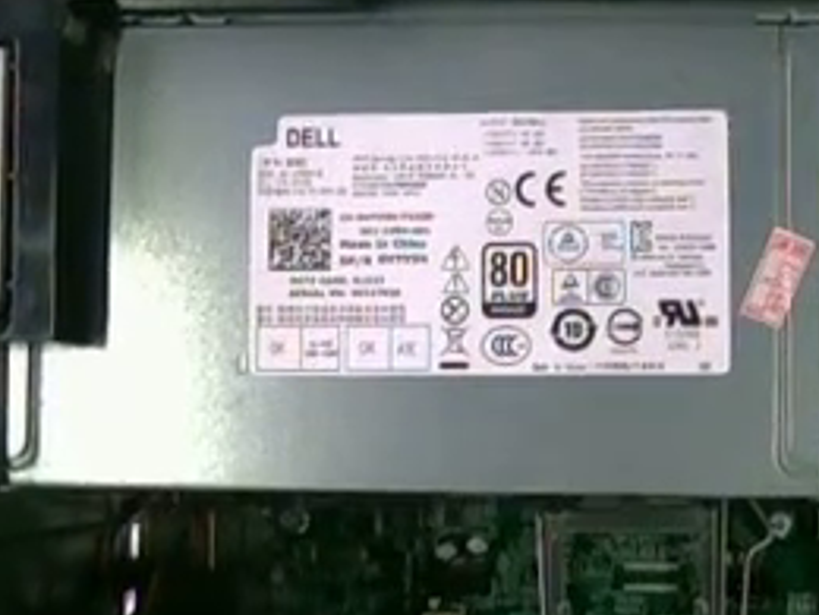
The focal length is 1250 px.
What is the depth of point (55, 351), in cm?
20.3
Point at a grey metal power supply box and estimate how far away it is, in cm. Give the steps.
Position in the image: (452, 247)
Edge pixels: (423, 1), (423, 487)
Apparent size = 487 − 1 = 486 px
True size ≈ 7.8 cm
Depth = focal length × true size ÷ apparent size = 1250 × 7.8 ÷ 486 = 20.1 cm
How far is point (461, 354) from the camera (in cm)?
20.1
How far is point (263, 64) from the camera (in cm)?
20.3
